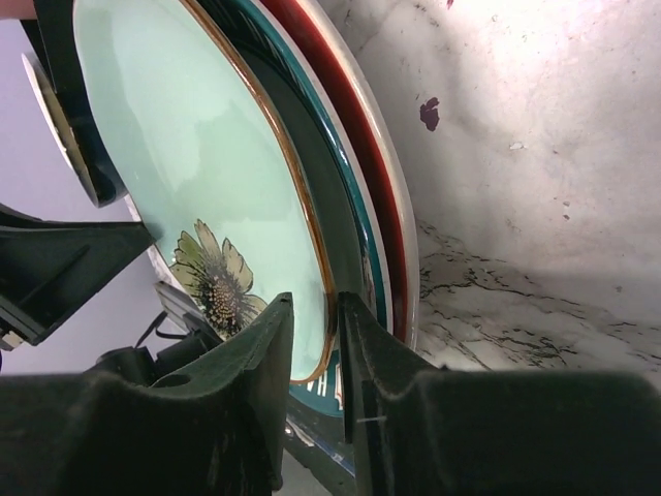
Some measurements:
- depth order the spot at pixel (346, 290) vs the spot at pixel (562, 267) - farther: the spot at pixel (346, 290)
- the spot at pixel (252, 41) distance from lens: 0.12 metres
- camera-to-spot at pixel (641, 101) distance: 0.08 metres
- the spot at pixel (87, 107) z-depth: 0.30 metres
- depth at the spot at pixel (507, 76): 0.10 metres
